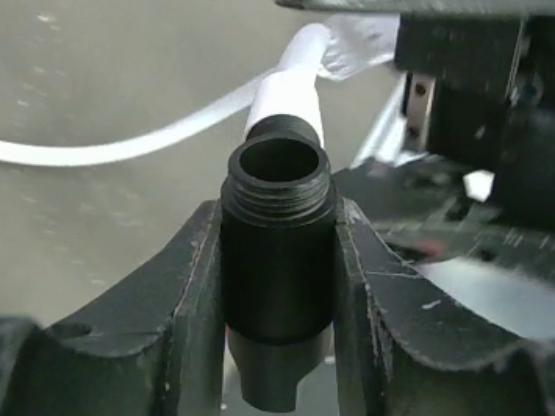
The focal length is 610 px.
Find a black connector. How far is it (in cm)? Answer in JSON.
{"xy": [277, 194], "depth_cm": 11.5}
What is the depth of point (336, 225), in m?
0.123
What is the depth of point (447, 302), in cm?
8.6
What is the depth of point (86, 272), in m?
0.456
